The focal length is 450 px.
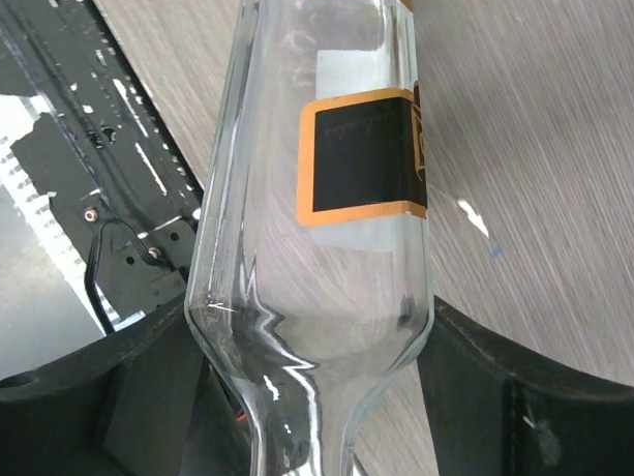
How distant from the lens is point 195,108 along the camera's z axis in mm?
289

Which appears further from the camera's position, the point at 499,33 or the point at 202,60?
the point at 202,60

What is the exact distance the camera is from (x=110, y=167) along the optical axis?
1.011ft

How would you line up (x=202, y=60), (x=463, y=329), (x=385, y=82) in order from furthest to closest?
1. (x=202, y=60)
2. (x=385, y=82)
3. (x=463, y=329)

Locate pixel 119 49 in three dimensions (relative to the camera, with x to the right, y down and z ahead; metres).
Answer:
(-0.127, -0.121, 0.288)

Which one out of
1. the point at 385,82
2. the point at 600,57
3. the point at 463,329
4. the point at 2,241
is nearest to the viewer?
the point at 463,329

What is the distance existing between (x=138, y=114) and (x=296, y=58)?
0.20 meters

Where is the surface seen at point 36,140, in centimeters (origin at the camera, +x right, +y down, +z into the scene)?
(-19.4, -6.8, 30.8)

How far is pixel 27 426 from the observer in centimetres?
5.7

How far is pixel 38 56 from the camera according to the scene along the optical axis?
29.5cm

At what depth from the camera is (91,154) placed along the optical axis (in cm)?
30.7

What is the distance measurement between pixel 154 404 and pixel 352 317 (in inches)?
1.97

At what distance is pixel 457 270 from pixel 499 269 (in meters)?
0.03

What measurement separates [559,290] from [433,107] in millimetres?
142

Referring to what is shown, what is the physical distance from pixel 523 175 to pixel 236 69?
0.645ft

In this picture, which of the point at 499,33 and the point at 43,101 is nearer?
the point at 499,33

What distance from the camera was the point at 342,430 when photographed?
11.7cm

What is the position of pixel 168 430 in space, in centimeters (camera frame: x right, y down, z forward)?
(-3.7, 4.7, 10.9)

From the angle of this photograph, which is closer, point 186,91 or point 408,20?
point 408,20

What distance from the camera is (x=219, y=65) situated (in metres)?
0.28

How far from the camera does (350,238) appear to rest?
0.384 feet

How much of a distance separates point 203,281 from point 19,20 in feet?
0.92

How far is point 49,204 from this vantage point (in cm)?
31.9
